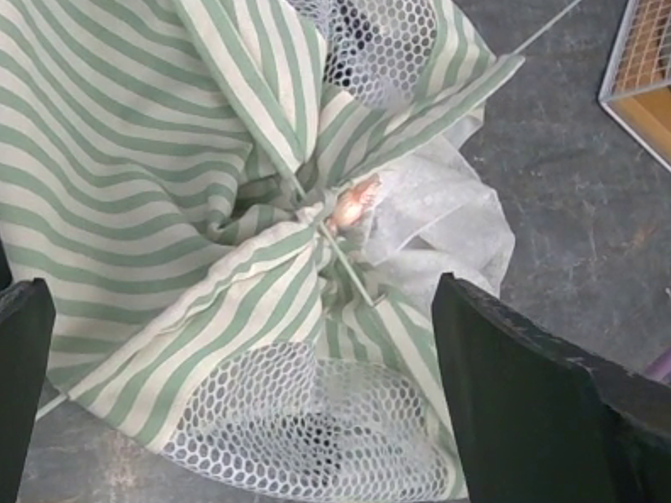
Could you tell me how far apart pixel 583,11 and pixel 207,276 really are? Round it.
48 cm

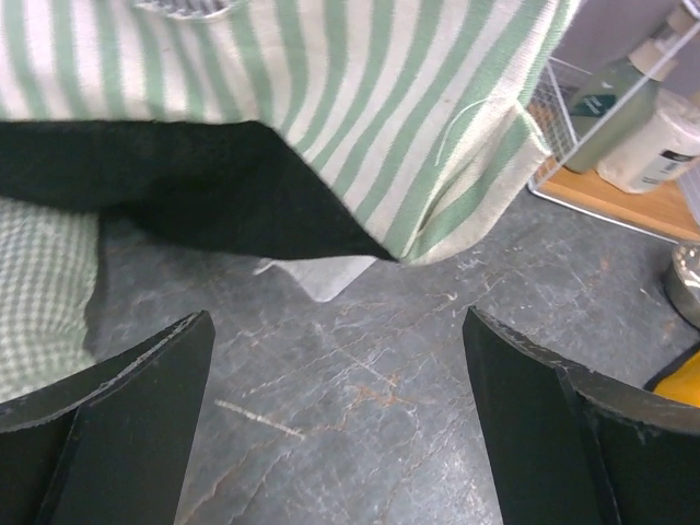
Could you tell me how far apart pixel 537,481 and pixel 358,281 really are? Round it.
34 cm

